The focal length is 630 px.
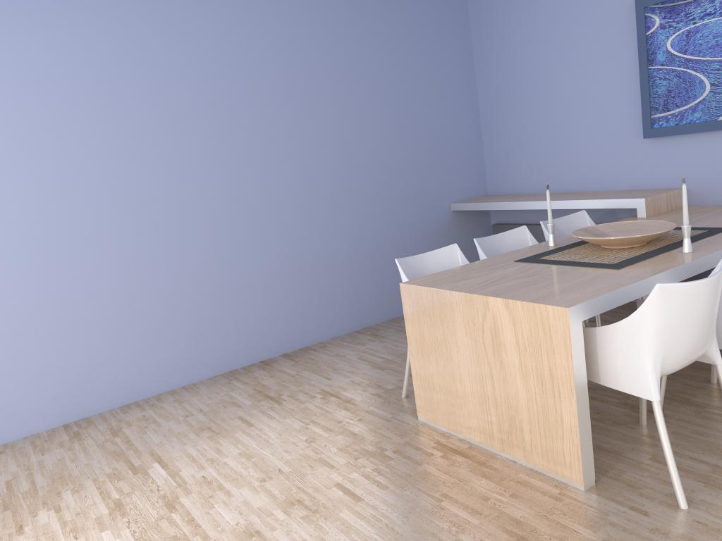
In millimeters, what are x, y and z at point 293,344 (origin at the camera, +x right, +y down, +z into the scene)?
(-506, 553, 4695)

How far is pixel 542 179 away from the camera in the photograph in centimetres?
514

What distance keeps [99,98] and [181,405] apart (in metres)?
1.96

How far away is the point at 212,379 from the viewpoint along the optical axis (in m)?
4.31

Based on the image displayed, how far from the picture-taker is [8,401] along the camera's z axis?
3.68 metres

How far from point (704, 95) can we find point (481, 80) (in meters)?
1.99

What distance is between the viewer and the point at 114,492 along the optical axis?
2.89 m

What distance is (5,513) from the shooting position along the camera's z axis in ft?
9.33

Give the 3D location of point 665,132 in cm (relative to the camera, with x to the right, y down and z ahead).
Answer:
(201, -91, 412)

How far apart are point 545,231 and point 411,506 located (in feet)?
6.95

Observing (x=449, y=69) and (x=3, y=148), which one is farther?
(x=449, y=69)

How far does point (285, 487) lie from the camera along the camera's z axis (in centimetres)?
271

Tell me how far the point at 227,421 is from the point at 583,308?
2.13m

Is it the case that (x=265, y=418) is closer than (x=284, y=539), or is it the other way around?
(x=284, y=539)

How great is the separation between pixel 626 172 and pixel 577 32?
1092 millimetres

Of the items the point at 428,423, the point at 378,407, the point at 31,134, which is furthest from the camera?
the point at 31,134

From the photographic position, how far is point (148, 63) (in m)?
3.98

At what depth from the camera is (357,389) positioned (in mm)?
3722

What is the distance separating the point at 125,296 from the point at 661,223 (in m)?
3.18

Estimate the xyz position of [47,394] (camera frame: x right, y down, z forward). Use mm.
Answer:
(-1901, 755, 3793)

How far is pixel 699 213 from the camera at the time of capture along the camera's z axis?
3824mm

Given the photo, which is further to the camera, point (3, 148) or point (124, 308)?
point (124, 308)

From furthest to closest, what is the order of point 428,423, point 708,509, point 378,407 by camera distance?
point 378,407, point 428,423, point 708,509
